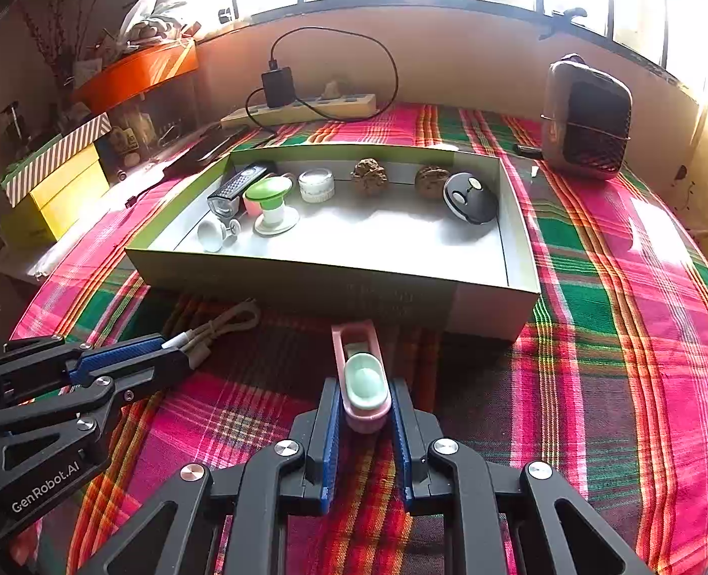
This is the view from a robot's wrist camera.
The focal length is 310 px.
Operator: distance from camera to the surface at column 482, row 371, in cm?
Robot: 12.9 cm
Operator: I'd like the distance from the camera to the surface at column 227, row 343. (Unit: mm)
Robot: 152 mm
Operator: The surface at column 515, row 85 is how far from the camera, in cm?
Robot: 39.8 cm
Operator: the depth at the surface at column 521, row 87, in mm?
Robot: 397 mm
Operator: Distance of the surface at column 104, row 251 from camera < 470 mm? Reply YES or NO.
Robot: YES
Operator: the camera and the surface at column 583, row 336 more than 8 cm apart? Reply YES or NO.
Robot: YES
